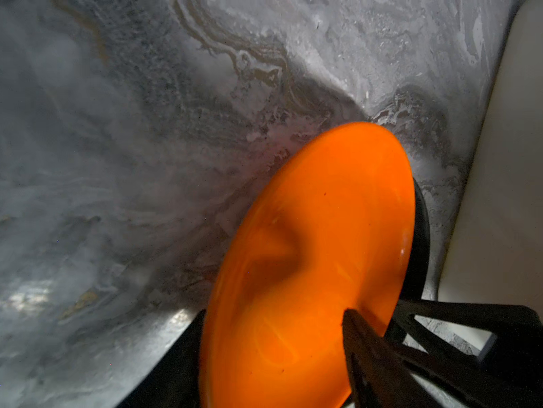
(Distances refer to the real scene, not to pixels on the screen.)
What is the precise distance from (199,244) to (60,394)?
0.226ft

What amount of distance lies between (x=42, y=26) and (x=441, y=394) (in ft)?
0.76

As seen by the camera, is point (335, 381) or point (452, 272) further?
point (452, 272)

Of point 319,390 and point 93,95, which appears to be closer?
point 93,95

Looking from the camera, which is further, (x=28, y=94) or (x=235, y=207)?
(x=235, y=207)

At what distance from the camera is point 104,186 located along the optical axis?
0.09 meters

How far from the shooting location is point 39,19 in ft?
0.23

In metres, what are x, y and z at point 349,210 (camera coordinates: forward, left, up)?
(0.131, -0.045, -0.003)

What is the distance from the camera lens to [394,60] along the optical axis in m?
0.15

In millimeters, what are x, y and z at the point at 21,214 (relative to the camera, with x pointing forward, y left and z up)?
(78, 81, -3)

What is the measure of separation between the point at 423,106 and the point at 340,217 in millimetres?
121

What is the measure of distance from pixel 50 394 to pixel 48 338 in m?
0.02

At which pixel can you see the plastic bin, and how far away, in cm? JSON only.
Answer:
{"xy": [523, 177], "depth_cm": 17.0}

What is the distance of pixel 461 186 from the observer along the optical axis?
22.3cm

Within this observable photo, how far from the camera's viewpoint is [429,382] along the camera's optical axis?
124 millimetres

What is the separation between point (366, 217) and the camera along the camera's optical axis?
14.0cm

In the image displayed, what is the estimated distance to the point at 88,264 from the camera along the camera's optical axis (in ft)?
0.29

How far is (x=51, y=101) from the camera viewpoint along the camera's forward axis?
7.6cm
